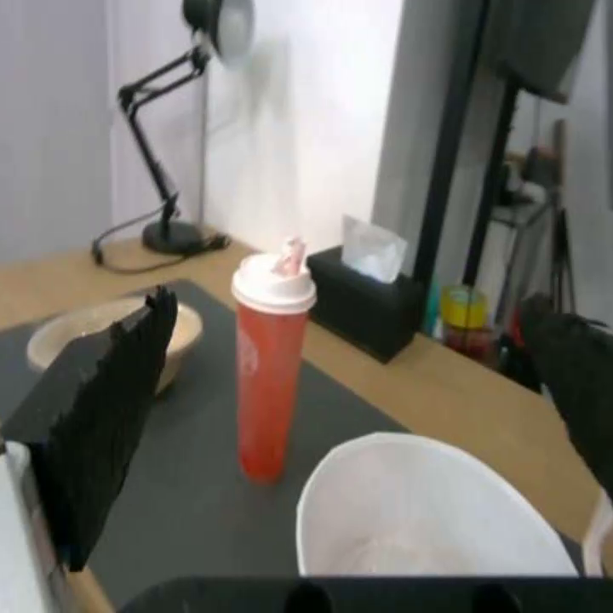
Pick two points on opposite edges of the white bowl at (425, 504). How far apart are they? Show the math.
Real span: about 21.3 cm
Opposite edges: (298, 504), (530, 505)
Span in pixels = sqrt((530 - 298)^2 + (505 - 504)^2) = 232 px
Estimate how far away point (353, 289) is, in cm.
76.8
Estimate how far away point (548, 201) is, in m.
2.226
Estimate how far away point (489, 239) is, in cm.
174.2
